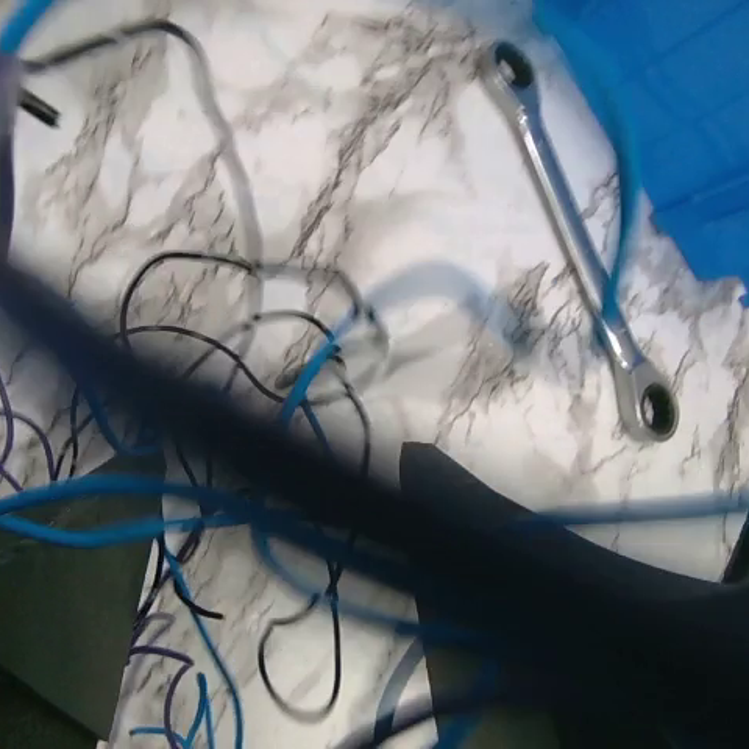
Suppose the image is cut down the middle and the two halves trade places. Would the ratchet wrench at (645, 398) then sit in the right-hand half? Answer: no
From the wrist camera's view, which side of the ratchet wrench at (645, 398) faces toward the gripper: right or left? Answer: left
